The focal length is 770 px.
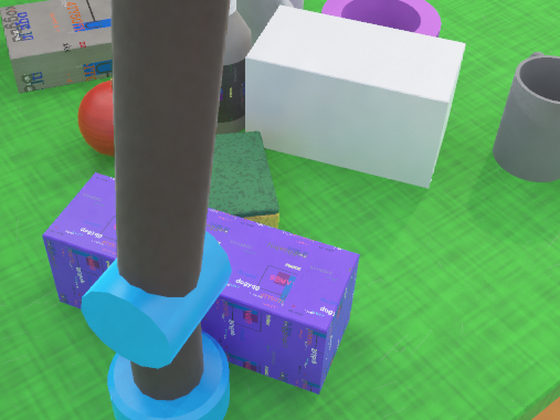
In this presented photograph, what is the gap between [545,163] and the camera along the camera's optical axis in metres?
0.629

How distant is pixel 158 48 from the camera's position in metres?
0.268

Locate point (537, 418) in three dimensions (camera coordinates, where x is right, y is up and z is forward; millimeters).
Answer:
(449, -363, 1348)

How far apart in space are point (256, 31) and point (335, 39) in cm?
12.2

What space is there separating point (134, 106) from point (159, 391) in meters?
0.210

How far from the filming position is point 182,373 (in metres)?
0.437

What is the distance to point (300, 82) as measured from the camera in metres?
0.603

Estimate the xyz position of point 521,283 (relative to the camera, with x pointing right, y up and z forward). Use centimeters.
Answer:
(17.8, -5.4, 56.7)

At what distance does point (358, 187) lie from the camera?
63.4 cm

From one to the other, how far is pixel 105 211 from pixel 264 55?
187mm

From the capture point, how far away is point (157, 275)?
0.367 meters

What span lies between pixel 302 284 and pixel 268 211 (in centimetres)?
11.2

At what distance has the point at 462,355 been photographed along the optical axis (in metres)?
0.522

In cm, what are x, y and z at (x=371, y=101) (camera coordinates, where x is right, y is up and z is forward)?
(7.1, 8.4, 59.3)

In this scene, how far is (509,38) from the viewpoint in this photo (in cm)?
80.0

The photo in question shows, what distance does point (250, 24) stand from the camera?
0.720 meters
